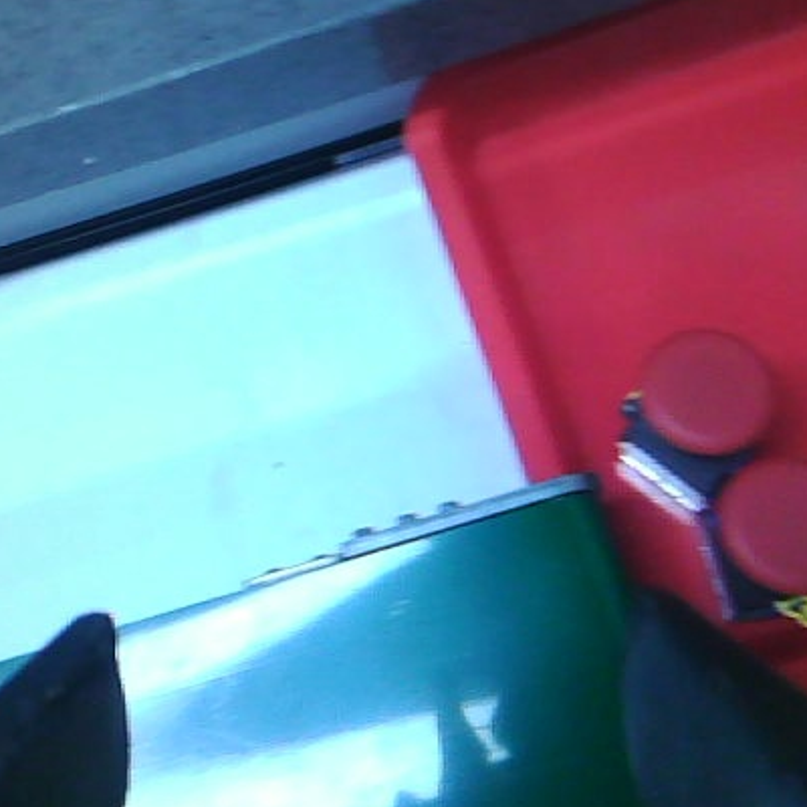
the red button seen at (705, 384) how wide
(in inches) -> 1.4 inches
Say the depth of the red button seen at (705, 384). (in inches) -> 11.4 inches
